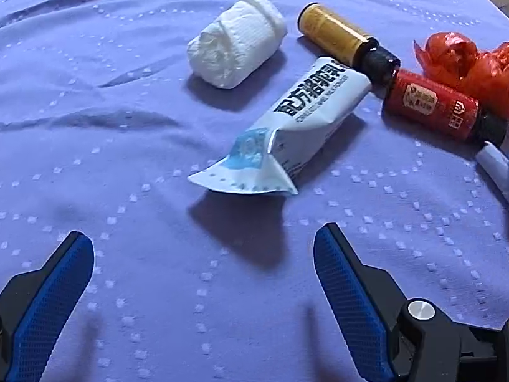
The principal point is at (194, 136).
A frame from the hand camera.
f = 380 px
Q: xyz of the gold-and-red bottle relative to the camera, in m, axes x forward, y left, z up.
A: (0.177, -0.105, 0.030)
Q: Give three numbers, x, y, z, in m: the position of the white rolled wad relative to the camera, with axes x forward, y left, z up.
A: (0.188, -0.019, 0.045)
Q: Compute the position of the pale blue printed packet relative to the camera in m. Axis convention: x forward, y left, z up.
A: (0.146, -0.033, 0.003)
